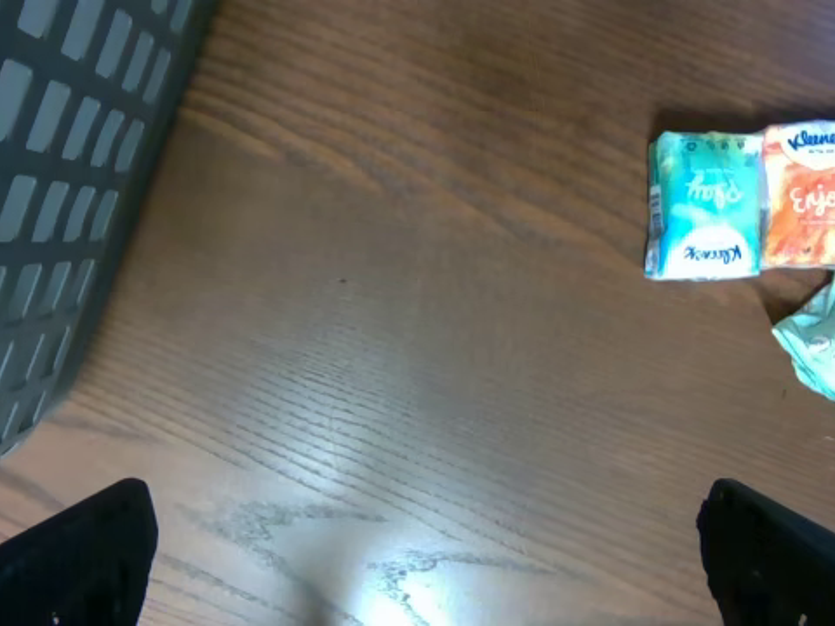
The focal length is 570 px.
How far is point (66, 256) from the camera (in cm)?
25.7
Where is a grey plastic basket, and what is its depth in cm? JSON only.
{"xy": [21, 93], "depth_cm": 18.3}
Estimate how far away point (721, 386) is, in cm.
32.3
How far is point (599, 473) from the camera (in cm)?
33.1
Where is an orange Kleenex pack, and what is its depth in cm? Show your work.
Position in the image: (813, 150)
Edges: (816, 122), (816, 266)
Apparent size = 266 - 122 = 144 px
Physical size: about 7.3 cm
Distance from the camera = focal length * physical size / apparent size = 570 * 7.3 / 144 = 28.9 cm
